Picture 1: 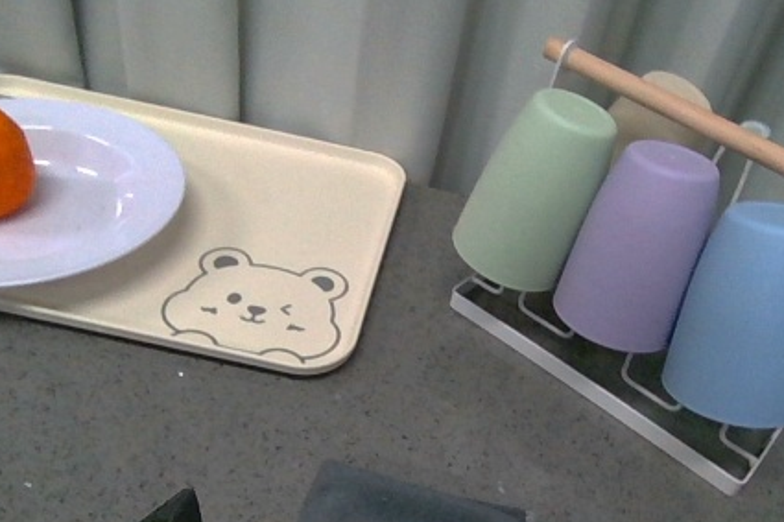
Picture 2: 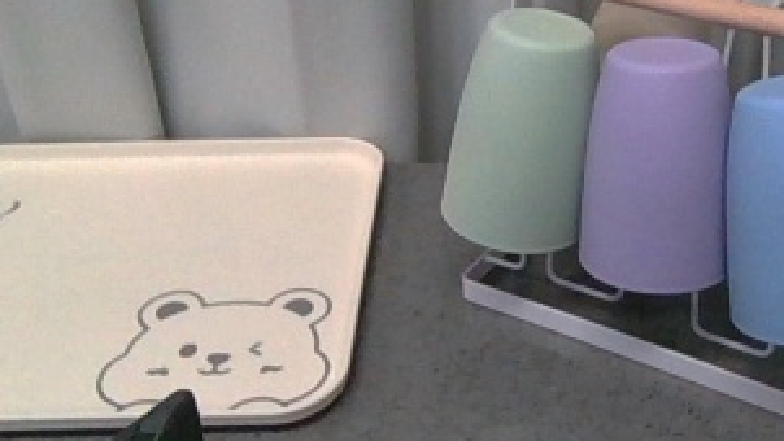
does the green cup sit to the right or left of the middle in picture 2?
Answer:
right
